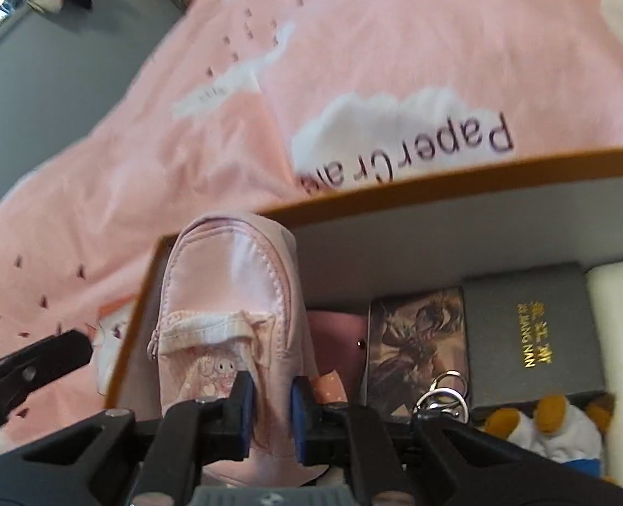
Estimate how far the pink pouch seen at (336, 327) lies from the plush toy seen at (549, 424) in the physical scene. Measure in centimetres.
approximately 15cm
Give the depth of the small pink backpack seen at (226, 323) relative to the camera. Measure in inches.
approximately 5in
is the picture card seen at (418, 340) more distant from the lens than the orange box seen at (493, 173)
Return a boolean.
true
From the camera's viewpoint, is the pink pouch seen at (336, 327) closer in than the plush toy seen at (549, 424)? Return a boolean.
false
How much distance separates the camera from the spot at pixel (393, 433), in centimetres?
approximately 8cm
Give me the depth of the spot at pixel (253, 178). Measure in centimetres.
approximately 34cm
